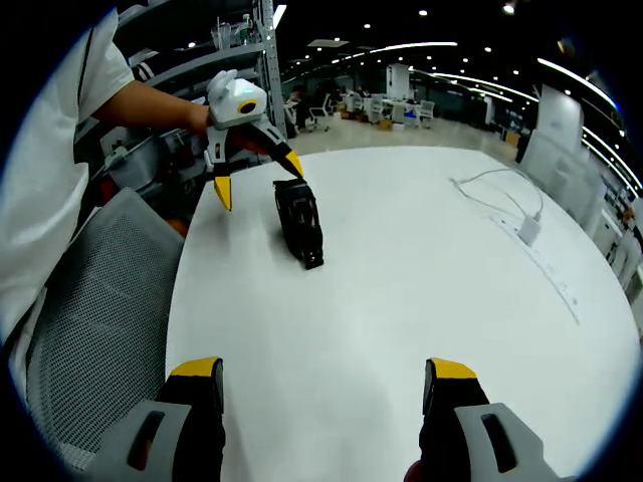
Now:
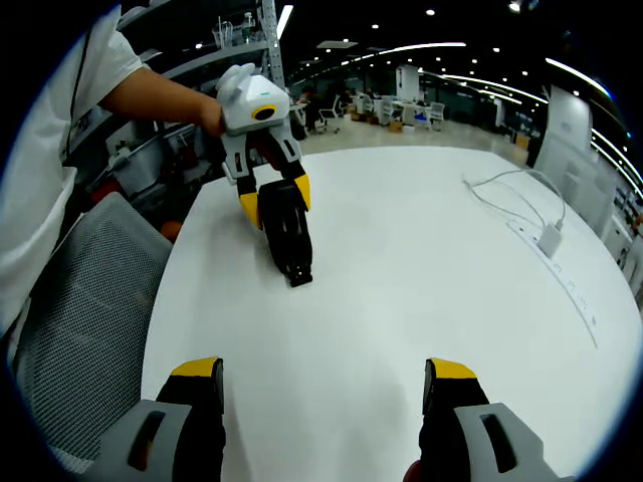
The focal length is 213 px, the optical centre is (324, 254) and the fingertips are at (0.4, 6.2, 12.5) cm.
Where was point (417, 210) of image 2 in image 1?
[408, 206]
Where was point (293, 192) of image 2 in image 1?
[305, 190]
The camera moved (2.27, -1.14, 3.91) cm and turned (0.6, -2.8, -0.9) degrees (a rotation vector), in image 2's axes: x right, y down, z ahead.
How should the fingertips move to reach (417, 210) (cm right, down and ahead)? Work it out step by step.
Match in image 1: (408, 206)
Lens distortion: small
With the camera's turn undone = (408, 206) rotated by (-0.6, 2.8, 0.9) degrees = (421, 209)
Parallax in x = 421 - 417 = 4 px, too small to triangulate
Depth: about 30.9 cm
Right of the camera: about 14.8 cm
Down from the camera: about -7.1 cm
From the fingertips = (right, down, depth) - fingertips = (14.8, -7.1, 30.9) - (0.4, 6.2, 12.5) = (14.4, -13.3, 18.4) cm
Between the fingers? no
